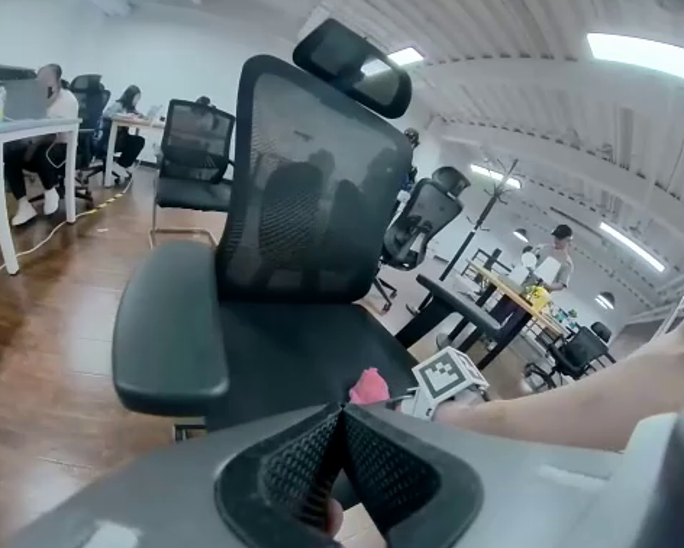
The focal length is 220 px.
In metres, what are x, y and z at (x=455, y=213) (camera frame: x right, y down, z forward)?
(0.858, -0.472, 1.562)

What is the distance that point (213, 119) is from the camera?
121.7 cm

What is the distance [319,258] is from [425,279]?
26.9cm

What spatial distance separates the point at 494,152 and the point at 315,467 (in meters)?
4.799

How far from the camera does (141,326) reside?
115 millimetres

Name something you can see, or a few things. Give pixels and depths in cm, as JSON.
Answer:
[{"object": "cloth", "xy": [367, 387], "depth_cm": 35.9}]

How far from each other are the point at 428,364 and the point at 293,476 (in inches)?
10.59

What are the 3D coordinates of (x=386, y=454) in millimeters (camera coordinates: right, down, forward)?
(18, 69, 66)

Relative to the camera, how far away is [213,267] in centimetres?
22.8

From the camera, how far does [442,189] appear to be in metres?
1.405

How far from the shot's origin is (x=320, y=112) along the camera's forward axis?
45.3cm

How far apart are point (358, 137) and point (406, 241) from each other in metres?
1.210

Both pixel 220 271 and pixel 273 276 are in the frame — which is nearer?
pixel 220 271

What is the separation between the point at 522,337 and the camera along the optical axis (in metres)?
3.196

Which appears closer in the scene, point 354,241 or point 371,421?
point 371,421

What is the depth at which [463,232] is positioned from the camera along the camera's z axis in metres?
3.985

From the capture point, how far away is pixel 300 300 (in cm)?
57.3

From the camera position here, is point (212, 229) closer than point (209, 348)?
No
